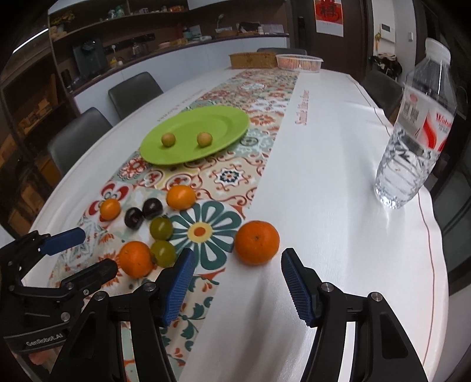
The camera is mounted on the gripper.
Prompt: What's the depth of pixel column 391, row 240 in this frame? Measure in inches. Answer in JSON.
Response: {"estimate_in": 6.1}

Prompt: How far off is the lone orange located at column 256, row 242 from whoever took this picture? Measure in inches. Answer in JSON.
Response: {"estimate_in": 5.8}

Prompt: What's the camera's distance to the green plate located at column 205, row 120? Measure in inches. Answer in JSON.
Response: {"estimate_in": 14.4}

